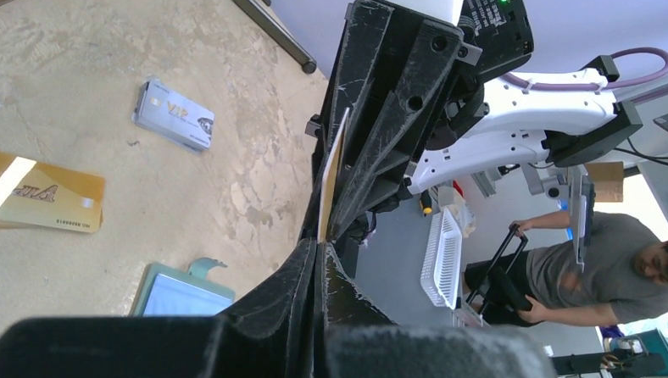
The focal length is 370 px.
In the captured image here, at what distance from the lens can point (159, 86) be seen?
420mm

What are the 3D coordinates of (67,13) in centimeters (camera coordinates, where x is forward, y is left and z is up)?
(37.5, 27.7, 18.1)

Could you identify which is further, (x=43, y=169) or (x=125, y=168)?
(x=125, y=168)

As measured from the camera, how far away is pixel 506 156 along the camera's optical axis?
480mm

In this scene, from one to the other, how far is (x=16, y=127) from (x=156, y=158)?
0.122 m

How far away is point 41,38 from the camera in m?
0.347

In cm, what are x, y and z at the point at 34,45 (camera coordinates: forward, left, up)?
(34.0, 28.2, 13.5)

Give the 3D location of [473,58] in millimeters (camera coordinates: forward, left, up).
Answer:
(204, -79, 73)

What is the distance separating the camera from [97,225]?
1.075 ft

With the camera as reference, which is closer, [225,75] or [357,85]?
[357,85]

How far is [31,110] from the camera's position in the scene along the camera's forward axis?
32.2 cm

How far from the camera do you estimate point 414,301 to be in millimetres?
778

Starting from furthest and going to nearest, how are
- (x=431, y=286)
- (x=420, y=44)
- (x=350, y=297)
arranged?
(x=431, y=286) > (x=420, y=44) > (x=350, y=297)

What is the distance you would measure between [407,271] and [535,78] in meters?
0.513

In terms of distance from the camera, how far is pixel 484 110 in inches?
13.62

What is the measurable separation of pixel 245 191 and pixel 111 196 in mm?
171

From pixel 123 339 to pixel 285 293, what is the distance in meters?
0.058

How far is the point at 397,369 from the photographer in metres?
0.030

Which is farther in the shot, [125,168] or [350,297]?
[125,168]

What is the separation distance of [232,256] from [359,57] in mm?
327

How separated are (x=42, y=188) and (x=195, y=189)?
152mm

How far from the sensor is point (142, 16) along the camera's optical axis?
1.473ft

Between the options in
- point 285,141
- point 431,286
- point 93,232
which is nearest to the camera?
point 93,232
